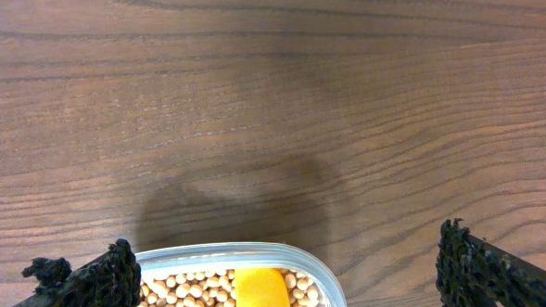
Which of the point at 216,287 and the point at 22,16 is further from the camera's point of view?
the point at 22,16

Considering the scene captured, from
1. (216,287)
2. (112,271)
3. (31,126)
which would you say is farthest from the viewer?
(31,126)

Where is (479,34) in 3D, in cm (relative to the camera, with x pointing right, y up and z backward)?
(17.1, 9.8, -24.4)

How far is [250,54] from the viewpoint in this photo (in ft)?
0.774

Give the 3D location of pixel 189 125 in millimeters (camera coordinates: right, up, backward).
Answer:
(-64, 21, -233)

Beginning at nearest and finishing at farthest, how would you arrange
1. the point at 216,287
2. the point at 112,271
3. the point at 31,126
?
the point at 112,271 → the point at 216,287 → the point at 31,126

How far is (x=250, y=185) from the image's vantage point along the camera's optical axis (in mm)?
234

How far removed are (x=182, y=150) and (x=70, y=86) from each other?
0.097 m

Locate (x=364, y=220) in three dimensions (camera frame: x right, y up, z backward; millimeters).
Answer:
(73, -53, -237)

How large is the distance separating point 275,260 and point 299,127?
0.360 feet

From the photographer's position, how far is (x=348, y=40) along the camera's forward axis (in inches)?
9.42

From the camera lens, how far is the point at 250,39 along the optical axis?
9.29 inches

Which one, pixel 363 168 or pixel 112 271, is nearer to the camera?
pixel 112 271

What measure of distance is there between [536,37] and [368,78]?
0.489 feet

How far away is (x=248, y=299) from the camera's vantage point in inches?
6.66

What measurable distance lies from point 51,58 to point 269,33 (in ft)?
0.546

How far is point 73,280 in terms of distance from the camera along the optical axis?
0.072 metres

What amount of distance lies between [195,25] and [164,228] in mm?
158

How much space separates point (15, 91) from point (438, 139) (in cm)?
33.0

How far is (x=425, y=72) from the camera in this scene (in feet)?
0.793

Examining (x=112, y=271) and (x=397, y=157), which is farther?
(x=397, y=157)

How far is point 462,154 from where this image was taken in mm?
242

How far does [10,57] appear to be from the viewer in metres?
0.228
